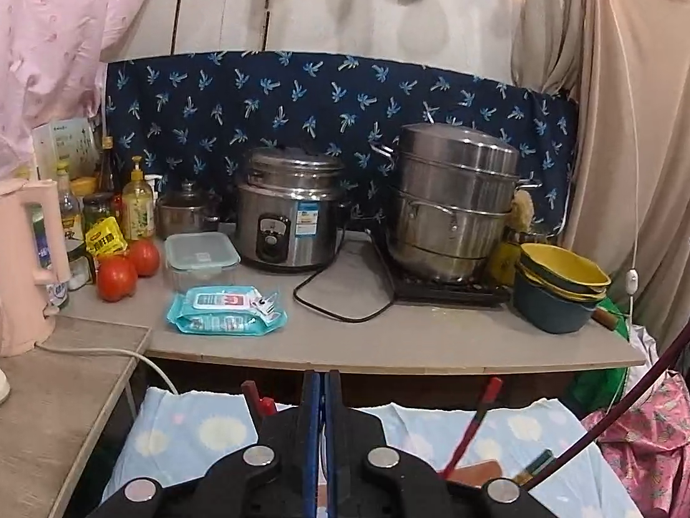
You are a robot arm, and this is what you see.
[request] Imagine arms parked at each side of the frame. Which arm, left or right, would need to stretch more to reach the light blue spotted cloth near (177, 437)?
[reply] right
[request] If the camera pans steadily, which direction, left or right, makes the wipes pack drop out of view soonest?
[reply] right
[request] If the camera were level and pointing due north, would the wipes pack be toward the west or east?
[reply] west
